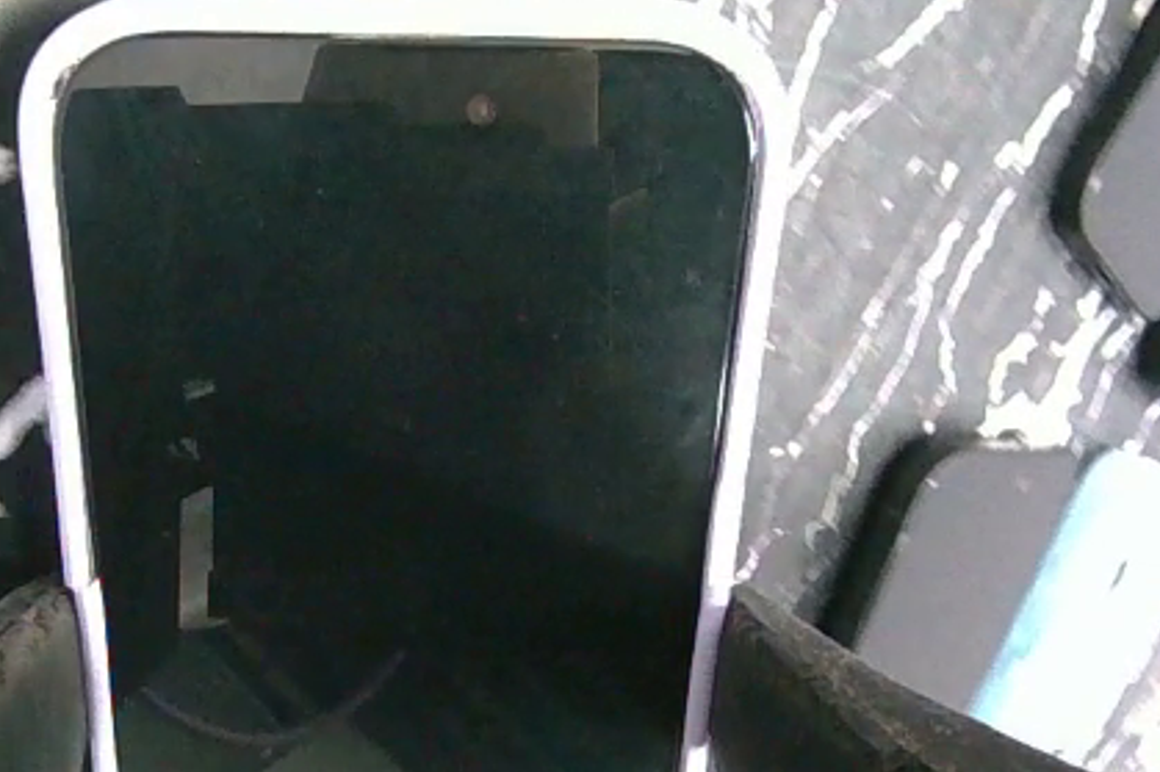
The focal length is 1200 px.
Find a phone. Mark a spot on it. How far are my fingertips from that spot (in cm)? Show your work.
Where the fingertips would meet: pixel (396, 605), depth ≈ 14.9 cm
Phone: pixel (408, 203), depth ≈ 12.0 cm
Ahead = object depth - fingertip depth = 12.0 - 14.9 = -2.9 cm
Right of the fingertips ≈ 0.2 cm
Down from the fingertips ≈ -4.4 cm
Straight-line distance = sqrt(ahead^2 + right^2 + down^2) = sqrt((-2.9)^2 + 0.2^2 + (-4.4)^2) = 5.3 cm
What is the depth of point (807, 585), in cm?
25.6
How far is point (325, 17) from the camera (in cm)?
11.4
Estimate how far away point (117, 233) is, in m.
0.120
